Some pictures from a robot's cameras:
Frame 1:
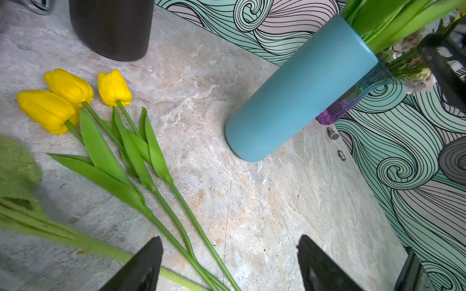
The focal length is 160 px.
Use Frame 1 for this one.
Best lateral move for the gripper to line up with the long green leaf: left.
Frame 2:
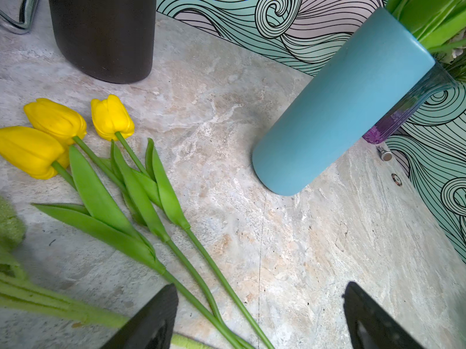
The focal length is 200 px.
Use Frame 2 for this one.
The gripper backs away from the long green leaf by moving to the right.
